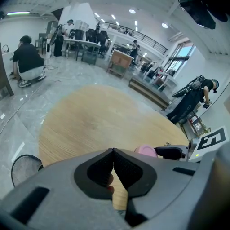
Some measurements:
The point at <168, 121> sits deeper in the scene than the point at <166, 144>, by 15.8 centimetres.
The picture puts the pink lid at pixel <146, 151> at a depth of 17.8 centimetres.
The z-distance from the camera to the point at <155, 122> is 33.6 centimetres.
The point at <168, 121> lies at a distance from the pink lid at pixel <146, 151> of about 39.1 centimetres.
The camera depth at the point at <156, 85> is 323.8 centimetres.
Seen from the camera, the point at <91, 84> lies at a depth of 117.5 centimetres.
